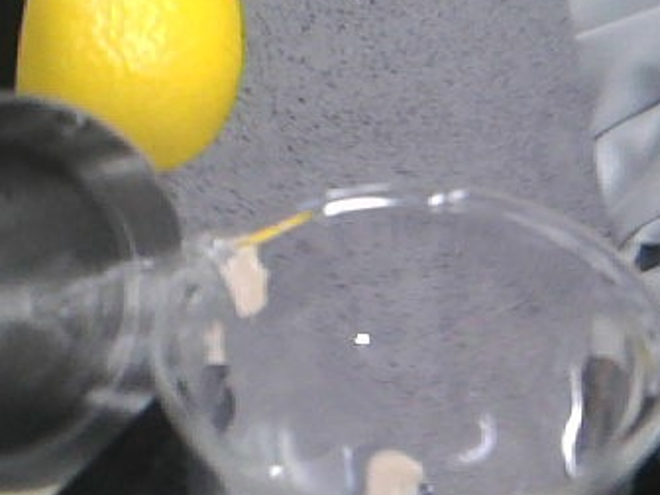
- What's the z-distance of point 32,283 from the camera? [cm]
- 13.5 centimeters
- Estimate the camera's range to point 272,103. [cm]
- 37.4 centimeters
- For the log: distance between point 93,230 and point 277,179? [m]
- 0.240 meters
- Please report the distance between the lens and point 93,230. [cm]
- 13.4 centimeters
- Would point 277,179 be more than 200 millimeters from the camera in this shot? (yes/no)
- yes
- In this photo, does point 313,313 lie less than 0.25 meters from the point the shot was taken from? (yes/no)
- yes
